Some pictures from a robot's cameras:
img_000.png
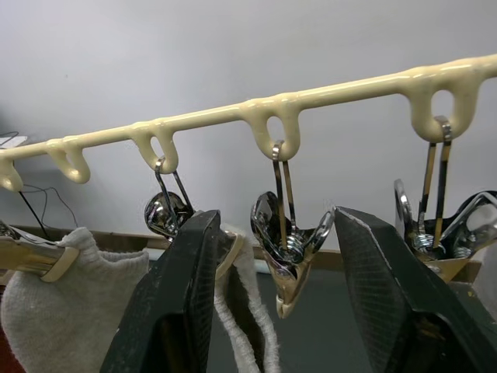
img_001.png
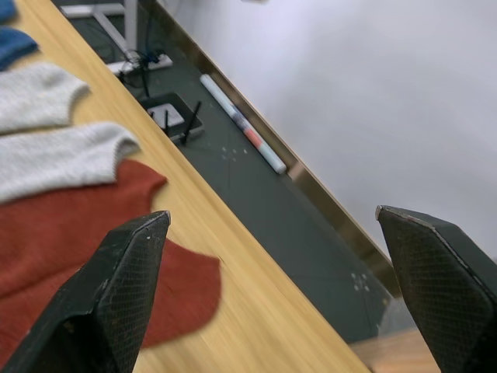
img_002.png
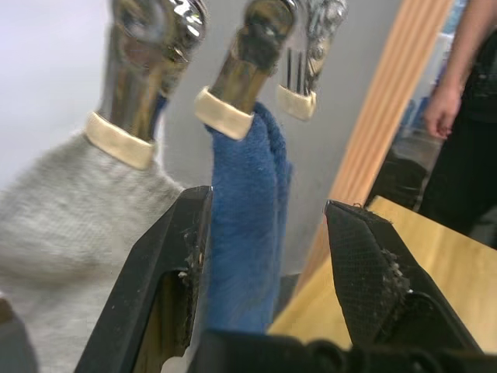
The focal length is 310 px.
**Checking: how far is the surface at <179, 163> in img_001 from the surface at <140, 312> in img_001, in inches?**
11.6

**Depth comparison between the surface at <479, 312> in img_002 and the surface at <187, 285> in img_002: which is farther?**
surface at <479, 312> in img_002

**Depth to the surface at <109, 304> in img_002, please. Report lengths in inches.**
2.3

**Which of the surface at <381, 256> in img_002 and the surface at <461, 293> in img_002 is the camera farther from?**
surface at <461, 293> in img_002

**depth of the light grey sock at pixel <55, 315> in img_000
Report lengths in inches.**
6.0

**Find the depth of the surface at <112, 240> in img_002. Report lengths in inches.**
3.9

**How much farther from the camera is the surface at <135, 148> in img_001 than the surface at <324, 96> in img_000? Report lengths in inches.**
9.5

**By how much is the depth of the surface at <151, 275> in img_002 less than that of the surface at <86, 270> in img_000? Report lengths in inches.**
3.8

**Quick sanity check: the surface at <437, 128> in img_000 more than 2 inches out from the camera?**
yes

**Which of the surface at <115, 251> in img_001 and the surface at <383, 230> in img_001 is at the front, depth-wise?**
surface at <115, 251> in img_001

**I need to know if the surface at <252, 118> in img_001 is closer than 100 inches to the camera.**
yes

